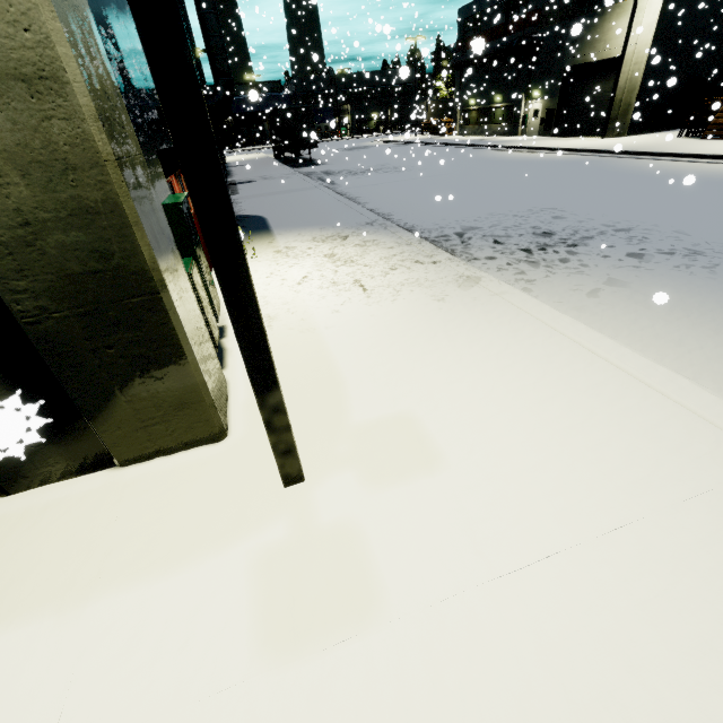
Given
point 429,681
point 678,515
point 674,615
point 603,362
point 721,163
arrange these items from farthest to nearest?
point 721,163 > point 603,362 > point 678,515 > point 674,615 > point 429,681

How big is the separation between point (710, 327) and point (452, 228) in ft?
21.3

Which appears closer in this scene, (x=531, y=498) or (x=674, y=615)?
(x=674, y=615)

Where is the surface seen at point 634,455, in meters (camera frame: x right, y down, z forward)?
(2.23, 0.77, 2.96)

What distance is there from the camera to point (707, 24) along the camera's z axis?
22250 mm

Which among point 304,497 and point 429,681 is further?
point 304,497

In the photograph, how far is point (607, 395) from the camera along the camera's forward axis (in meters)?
3.57

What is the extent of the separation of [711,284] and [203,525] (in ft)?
26.4

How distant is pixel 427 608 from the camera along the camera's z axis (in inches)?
86.0

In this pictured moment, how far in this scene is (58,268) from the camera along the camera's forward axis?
7.84 feet

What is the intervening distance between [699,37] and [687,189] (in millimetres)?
21184

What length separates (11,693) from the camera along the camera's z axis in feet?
6.55

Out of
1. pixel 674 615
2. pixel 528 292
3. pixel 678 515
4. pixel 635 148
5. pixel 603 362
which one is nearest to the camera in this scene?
pixel 674 615

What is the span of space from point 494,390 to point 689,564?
1.92 m

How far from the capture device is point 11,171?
2084mm

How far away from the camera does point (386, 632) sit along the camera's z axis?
6.85 feet

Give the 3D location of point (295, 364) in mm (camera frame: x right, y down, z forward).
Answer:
(-825, 35, 4512)

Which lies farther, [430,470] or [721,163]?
[721,163]

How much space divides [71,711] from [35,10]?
11.9 ft

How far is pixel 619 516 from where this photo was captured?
2535mm

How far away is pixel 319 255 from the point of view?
818cm

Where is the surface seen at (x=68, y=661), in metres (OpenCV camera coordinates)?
(-1.71, 1.75, 2.11)

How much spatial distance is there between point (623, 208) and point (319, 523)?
12.2 metres
